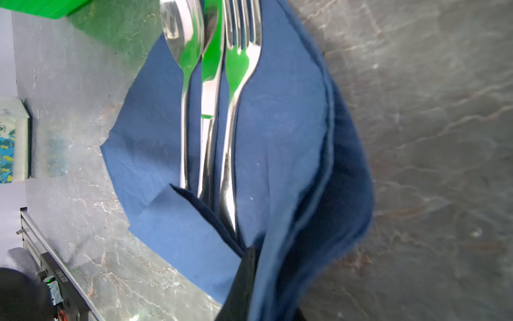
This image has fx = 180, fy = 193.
With respect to the fingertips, the spoon at (180, 12) shows up on the left side of the frame.
On the horizontal axis of the image, the gripper is positioned relative to the knife at (214, 23) on the right.
